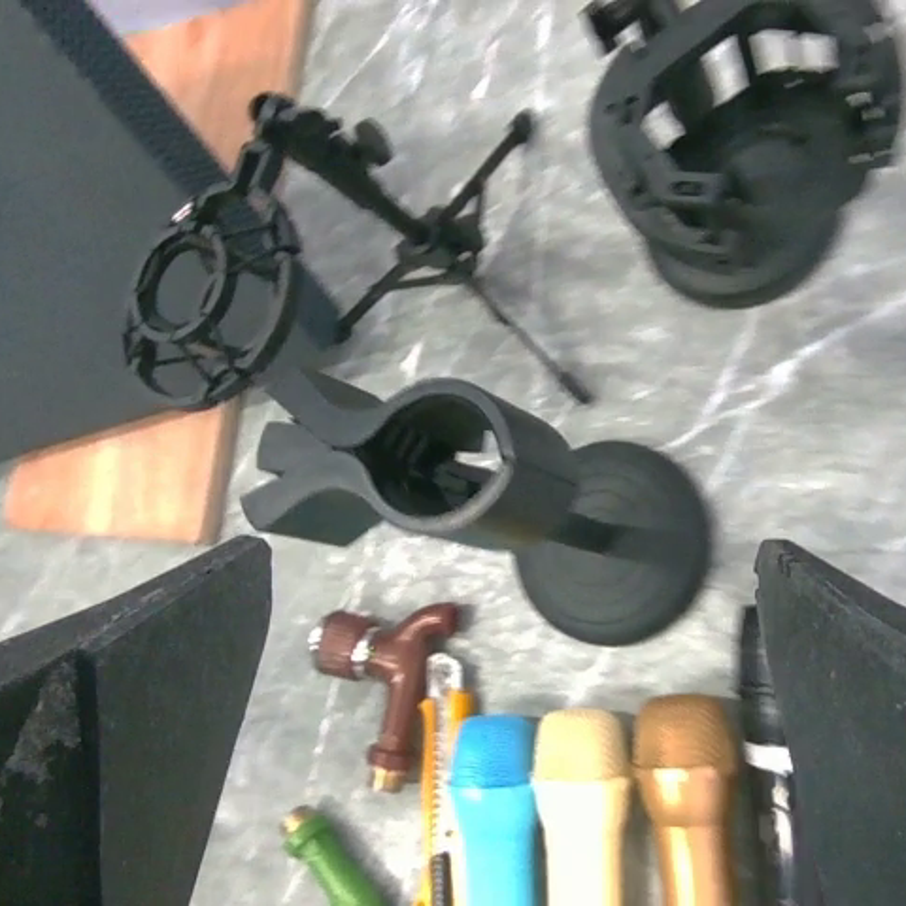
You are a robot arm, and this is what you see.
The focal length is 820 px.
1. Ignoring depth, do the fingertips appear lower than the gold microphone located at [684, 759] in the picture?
No.
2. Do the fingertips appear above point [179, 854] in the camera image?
Yes.
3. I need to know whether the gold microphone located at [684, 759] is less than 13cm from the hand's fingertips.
No.
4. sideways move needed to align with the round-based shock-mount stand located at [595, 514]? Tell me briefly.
Looks like 3cm right.
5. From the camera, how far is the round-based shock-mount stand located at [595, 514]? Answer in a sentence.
I'd estimate 43cm.
